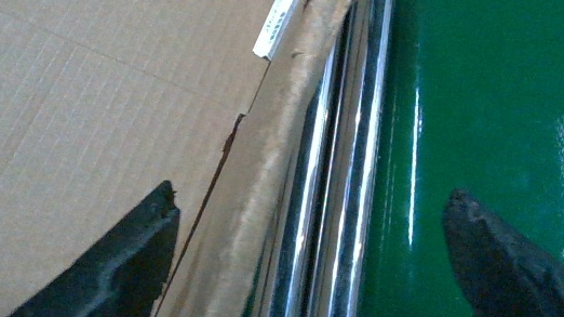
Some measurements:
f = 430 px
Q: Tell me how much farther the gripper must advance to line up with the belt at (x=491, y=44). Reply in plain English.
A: About 236 millimeters along the axis.
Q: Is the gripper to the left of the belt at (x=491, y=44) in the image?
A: yes
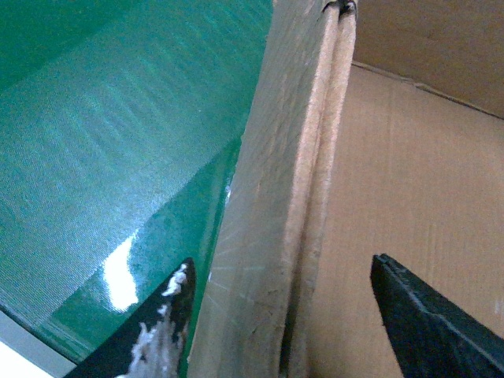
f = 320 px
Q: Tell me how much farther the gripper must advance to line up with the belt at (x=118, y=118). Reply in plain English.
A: About 194 millimeters along the axis.
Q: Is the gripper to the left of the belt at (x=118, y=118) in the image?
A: no
